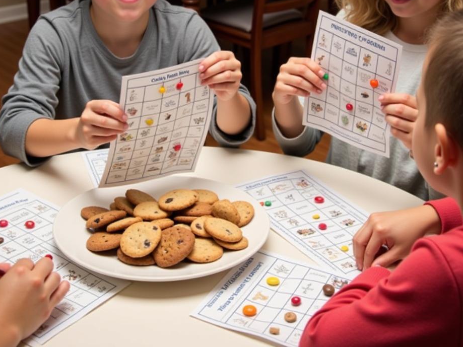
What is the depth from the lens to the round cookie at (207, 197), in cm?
116.5
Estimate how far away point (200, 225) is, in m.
1.069
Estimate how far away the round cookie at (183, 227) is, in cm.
106.6
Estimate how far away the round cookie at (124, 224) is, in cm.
105.2
